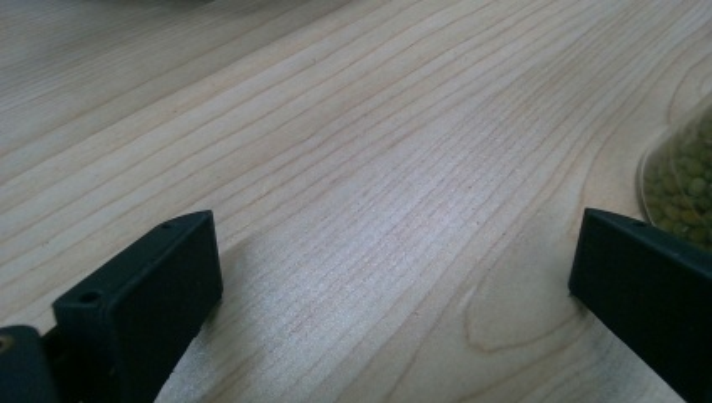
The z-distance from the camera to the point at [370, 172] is fifteen centimetres.
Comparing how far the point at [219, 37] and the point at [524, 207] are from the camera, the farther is the point at [219, 37].
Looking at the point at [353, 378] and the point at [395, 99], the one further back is the point at [395, 99].
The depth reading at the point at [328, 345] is twelve centimetres.
